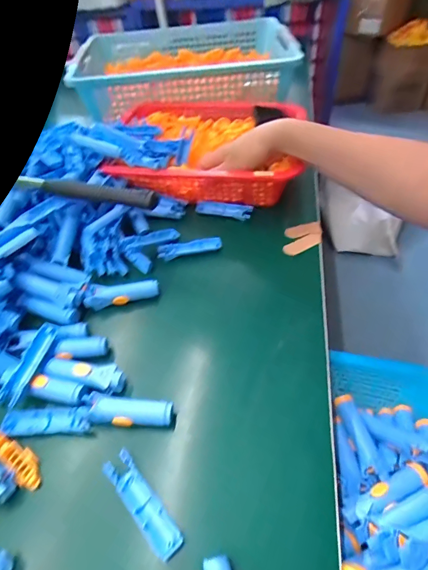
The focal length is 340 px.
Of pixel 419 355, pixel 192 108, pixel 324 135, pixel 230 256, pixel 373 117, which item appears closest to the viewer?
pixel 324 135

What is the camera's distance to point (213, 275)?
0.444 meters

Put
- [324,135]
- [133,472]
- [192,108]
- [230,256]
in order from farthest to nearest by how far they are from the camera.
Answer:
[192,108] → [230,256] → [324,135] → [133,472]

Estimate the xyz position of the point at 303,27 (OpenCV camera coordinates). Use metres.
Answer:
(0.281, -0.811, 1.086)

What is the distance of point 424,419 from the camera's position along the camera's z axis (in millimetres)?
343

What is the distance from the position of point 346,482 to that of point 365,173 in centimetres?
30.9

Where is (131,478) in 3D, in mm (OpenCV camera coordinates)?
(-63, 149, 264)

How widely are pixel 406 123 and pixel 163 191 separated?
7.804ft

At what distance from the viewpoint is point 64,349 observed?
0.329 metres

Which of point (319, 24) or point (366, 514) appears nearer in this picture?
point (366, 514)

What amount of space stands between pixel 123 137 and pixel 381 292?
1053 mm

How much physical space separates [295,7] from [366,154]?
94.4 centimetres

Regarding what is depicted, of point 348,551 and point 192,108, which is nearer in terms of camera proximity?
point 348,551

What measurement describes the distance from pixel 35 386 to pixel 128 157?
0.298 m

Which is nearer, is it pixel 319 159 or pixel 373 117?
pixel 319 159

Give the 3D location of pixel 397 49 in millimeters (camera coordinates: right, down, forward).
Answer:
(1127, -1444, 2116)

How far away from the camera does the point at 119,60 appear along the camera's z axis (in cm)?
73.1

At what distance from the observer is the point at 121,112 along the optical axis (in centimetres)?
59.2

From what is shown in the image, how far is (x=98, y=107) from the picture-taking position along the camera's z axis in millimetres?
582

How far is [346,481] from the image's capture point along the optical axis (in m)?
0.307

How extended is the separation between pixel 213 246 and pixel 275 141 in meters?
0.140

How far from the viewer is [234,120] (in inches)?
21.88

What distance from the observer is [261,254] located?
17.15 inches
